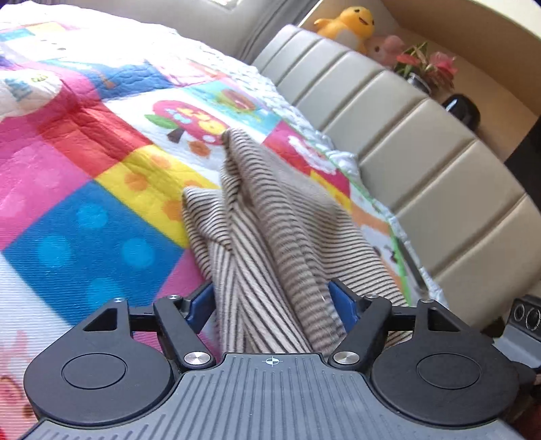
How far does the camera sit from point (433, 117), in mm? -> 518
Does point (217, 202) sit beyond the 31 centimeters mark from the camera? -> No.
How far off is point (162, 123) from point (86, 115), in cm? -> 10.0
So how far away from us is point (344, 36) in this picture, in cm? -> 97.5
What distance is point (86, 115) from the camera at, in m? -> 0.186
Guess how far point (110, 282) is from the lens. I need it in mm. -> 124
